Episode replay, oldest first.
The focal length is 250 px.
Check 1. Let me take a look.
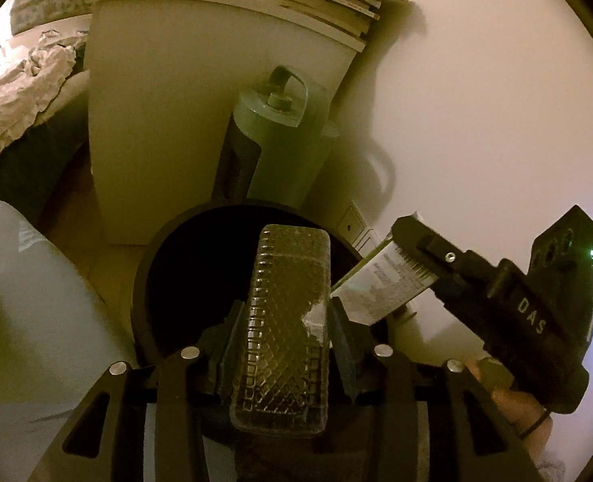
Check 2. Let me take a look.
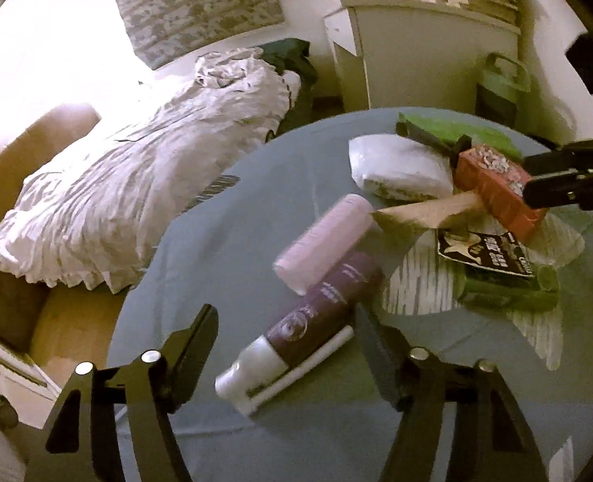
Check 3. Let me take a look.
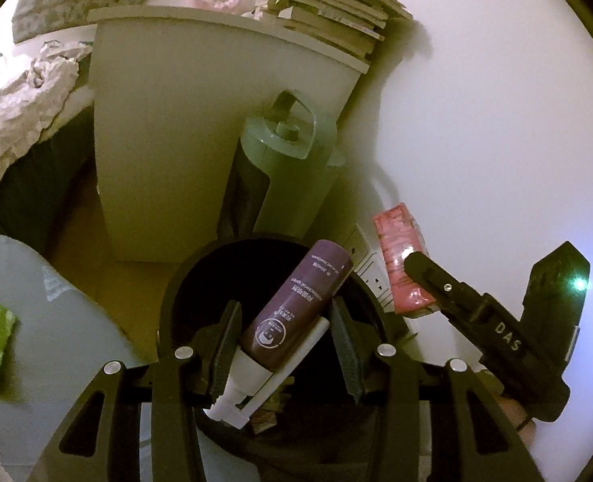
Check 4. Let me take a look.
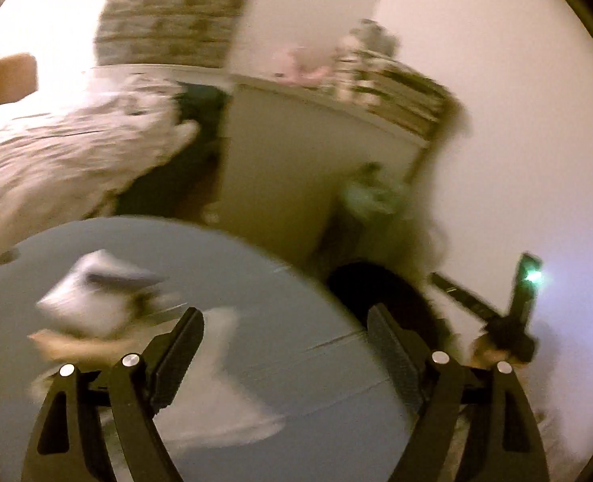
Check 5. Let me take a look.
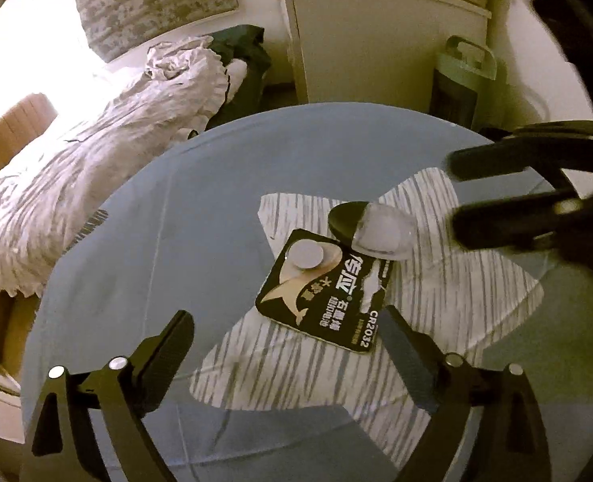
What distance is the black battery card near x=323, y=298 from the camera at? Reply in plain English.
12.2 cm.
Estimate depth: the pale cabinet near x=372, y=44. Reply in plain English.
45.5 cm, roughly.
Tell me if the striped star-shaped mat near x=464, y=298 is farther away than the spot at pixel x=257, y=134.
no
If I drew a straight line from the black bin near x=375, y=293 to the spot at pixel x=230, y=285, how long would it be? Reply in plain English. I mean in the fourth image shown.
They're about 37.0 cm apart.
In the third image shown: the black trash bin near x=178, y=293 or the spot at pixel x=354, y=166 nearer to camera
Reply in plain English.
Pretty sure it's the black trash bin near x=178, y=293.
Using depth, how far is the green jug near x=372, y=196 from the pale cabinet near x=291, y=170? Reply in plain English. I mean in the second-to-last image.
24.4 cm
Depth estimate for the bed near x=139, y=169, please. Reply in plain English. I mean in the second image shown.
50.0 cm.
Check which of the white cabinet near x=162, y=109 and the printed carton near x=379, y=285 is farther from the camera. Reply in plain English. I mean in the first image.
Looks like the white cabinet.
